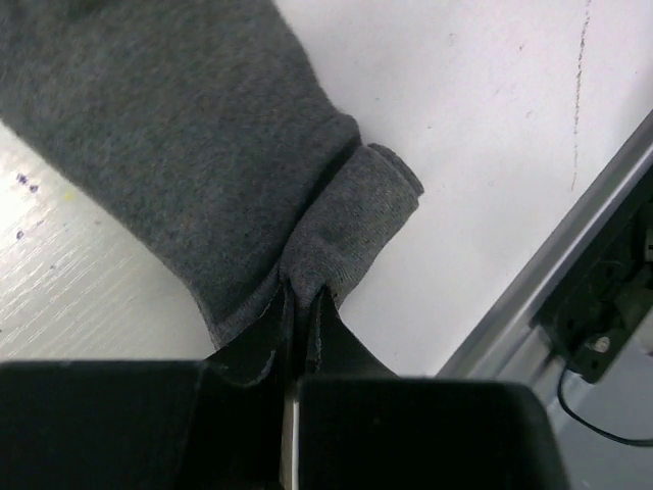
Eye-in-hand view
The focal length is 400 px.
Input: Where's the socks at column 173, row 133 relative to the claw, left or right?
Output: left
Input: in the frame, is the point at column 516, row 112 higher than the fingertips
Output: yes
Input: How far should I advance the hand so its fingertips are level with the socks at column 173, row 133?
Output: 3.1 centimeters
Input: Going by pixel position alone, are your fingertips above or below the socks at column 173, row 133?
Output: below
